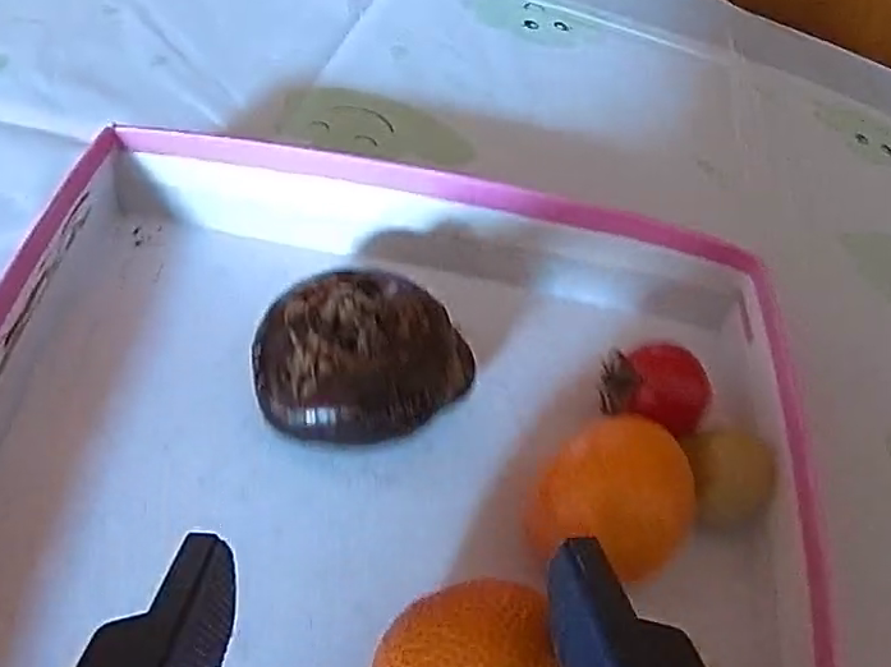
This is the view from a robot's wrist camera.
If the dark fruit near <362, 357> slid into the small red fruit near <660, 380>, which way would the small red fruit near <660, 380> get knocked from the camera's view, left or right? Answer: right
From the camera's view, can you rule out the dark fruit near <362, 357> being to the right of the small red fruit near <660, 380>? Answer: yes
